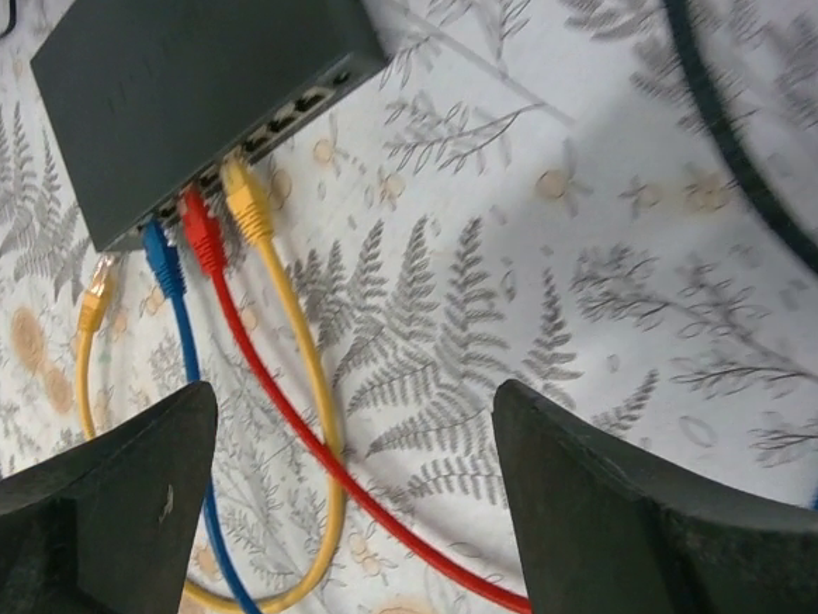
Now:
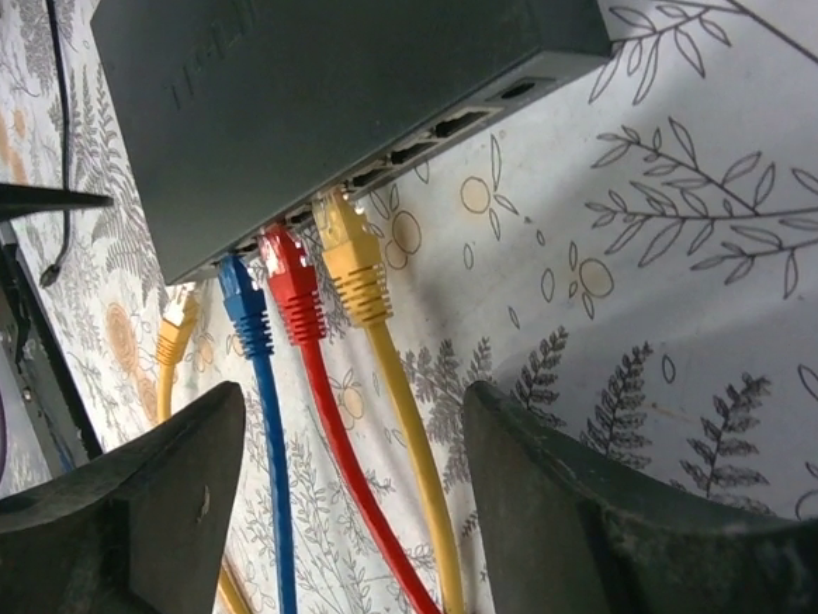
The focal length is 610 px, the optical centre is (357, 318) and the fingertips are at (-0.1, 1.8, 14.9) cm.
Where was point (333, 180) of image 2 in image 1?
[233, 143]
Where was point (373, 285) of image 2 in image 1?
[263, 213]
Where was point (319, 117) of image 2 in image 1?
[224, 104]
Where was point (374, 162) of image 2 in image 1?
[261, 127]
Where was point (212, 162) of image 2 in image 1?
[142, 147]
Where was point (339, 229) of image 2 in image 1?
[237, 179]
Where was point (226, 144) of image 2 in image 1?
[154, 133]
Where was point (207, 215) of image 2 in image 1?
[137, 187]
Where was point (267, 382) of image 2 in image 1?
[183, 318]
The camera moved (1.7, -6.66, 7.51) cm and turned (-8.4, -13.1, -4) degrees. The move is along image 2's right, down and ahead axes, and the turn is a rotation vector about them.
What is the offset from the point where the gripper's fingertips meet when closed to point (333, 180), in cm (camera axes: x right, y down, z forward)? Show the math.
In image 1: (233, 143)
Lens distortion: small
Corrected for the turn = (233, 143) rotated by (8.4, 13.1, 4) degrees = (387, 41)
Shift in y = 41 − 180 = -139 px
Pixels from centre = 41 − 318 = -277 px
Depth = (focal length × move down − pixels from centre × move ahead) ÷ shift = (610 × (-6.66) − (-277) × 7.51) ÷ (-139) = (-4062.6 − (-2080.27)) ÷ (-139) = -1982.33 ÷ (-139) = 14.3 cm
Right of the camera = (x − centre x) × depth ÷ focal length = (333 − 357) × 14.3 ÷ 610 = -0.6 cm
Down from the camera = (y − centre y) × depth ÷ focal length = (180 − 318) × 14.3 ÷ 610 = -3.2 cm
Offset = (right, down, depth) − fingertips = (-0.6, -3.2, 14.3) − (-0.1, 1.8, 14.9) = (-0.5, -5.0, -0.6) cm
Would closing now pinch that exact spot? no
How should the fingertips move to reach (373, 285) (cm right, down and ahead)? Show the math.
In image 1: (263, 213)
Lens distortion: small
Corrected for the turn = (263, 213) rotated by (8.4, 13.1, 4) degrees = (414, 117)
Shift in y = 117 − 285 = -168 px
Pixels from centre = 117 − 318 = -201 px
Depth = (focal length × move down − pixels from centre × move ahead) ÷ shift = (610 × (-6.66) − (-201) × 7.51) ÷ (-168) = (-4062.6 − (-1509.51)) ÷ (-168) = -2553.09 ÷ (-168) = 15.2 cm
Right of the camera = (x − centre x) × depth ÷ focal length = (373 − 357) × 15.2 ÷ 610 = 0.4 cm
Down from the camera = (y − centre y) × depth ÷ focal length = (285 − 318) × 15.2 ÷ 610 = -0.8 cm
Offset = (right, down, depth) − fingertips = (0.4, -0.8, 15.2) − (-0.1, 1.8, 14.9) = (0.5, -2.6, 0.3) cm
Would closing now pinch that exact spot? no
